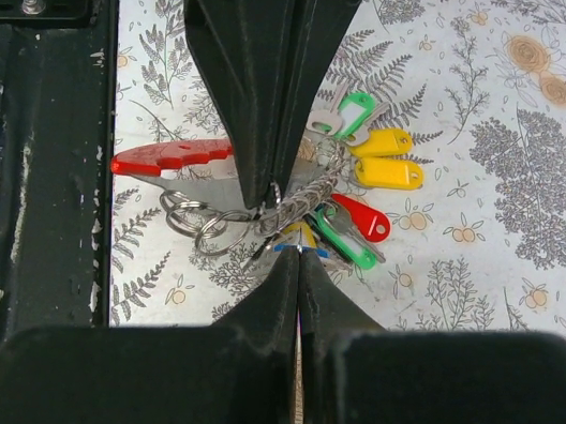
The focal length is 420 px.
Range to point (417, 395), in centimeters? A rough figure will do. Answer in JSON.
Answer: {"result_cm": 3}
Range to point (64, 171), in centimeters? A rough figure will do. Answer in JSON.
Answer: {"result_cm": 26}
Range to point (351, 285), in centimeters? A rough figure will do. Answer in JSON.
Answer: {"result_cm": 26}
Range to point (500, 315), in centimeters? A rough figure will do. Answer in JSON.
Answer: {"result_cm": 26}
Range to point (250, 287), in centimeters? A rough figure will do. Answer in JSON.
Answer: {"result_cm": 25}
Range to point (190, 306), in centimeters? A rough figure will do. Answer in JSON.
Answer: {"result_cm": 24}
